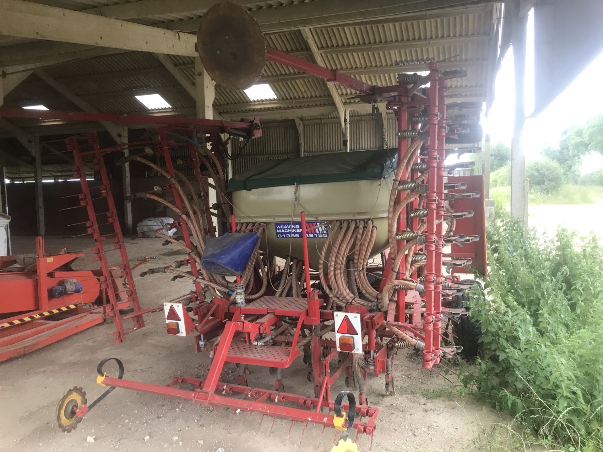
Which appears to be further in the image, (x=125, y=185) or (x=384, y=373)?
(x=125, y=185)

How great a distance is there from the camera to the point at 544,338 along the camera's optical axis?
10.5 feet

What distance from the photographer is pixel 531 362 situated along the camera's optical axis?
302 cm

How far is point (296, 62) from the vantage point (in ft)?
9.47

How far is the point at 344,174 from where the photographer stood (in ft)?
11.7

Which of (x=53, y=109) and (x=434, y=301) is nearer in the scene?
(x=434, y=301)

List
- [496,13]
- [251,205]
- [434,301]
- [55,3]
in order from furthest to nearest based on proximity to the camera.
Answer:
[496,13]
[55,3]
[251,205]
[434,301]

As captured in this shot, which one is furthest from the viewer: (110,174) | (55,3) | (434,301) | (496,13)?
(110,174)

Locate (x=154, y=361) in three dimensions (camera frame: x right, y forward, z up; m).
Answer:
(-1.77, 4.68, -1.63)

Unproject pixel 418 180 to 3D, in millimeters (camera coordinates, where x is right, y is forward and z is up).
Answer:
(984, 3250, 386)

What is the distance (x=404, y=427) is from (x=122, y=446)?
2238 mm

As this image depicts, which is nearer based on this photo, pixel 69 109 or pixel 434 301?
pixel 434 301

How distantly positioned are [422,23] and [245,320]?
302 inches

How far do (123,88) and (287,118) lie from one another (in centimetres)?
545

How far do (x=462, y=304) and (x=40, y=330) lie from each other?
536 cm

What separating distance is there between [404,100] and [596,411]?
2.59m

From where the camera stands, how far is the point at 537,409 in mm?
2980

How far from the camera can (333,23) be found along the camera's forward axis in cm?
728

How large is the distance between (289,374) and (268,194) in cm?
198

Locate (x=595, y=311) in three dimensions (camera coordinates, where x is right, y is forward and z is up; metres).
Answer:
(2.76, 3.63, -0.81)

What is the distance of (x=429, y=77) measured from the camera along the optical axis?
9.64ft

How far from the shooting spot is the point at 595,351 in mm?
2867

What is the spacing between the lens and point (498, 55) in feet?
27.1
